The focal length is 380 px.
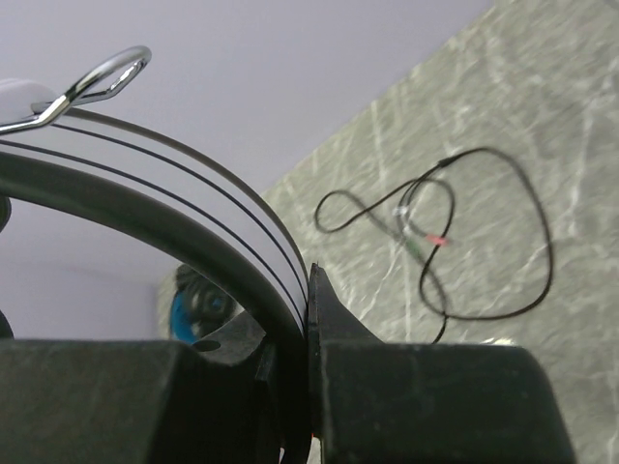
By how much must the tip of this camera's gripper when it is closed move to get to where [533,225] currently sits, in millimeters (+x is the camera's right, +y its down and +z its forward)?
(275, -24, 320)

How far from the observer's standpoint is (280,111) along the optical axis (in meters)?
0.69

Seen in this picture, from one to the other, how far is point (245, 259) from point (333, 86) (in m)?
0.64

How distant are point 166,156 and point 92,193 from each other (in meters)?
0.02

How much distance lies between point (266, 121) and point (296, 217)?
193 millimetres

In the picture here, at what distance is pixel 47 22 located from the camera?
0.48m

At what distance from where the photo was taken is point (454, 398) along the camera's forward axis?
0.101ft

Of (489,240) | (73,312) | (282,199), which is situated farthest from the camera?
(73,312)

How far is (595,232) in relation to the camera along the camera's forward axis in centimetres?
42.4

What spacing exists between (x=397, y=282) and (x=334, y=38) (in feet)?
1.28

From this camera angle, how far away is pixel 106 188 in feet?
0.22

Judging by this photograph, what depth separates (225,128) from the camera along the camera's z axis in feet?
2.25

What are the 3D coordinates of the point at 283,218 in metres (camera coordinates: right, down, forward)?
(-0.067, -0.023, 0.784)

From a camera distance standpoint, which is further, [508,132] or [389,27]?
[389,27]

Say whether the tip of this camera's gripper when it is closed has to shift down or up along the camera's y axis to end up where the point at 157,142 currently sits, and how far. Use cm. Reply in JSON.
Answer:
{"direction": "up", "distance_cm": 3.8}

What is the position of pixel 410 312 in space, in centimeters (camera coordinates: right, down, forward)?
(13.5, 11.9, 54.5)

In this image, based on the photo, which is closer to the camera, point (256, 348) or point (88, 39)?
point (256, 348)

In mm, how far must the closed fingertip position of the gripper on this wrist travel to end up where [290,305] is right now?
59

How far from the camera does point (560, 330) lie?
421mm

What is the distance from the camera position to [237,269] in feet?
0.25

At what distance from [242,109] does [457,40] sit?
0.38m

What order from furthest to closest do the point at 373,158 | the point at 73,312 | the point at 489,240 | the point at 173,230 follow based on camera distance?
the point at 73,312
the point at 373,158
the point at 489,240
the point at 173,230

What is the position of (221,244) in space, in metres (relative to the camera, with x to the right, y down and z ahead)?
(-0.019, 0.003, 0.076)

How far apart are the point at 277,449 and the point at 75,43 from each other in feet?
2.01

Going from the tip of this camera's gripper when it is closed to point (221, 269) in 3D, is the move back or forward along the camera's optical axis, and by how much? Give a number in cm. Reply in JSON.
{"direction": "back", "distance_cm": 7.4}

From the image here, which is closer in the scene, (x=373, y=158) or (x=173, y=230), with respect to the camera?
(x=173, y=230)

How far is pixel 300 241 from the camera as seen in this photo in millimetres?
735
